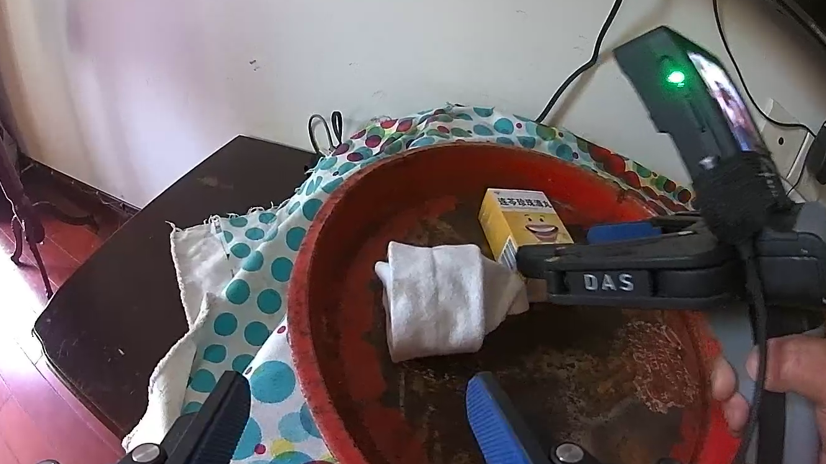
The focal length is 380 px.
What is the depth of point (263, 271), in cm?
37.1
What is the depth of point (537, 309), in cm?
23.0
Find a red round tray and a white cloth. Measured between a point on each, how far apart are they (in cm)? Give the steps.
Red round tray: at (393, 424), depth ≈ 17.5 cm
White cloth: at (451, 295), depth ≈ 18.4 cm
Offset across the image ≈ 6.9 cm
Depth offset = 18.4 - 17.5 = 0.9 cm
Straight-line distance = sqrt(offset across the image^2 + depth offset^2) = sqrt(6.9^2 + 0.9^2) = 7.0 cm
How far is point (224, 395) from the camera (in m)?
0.093
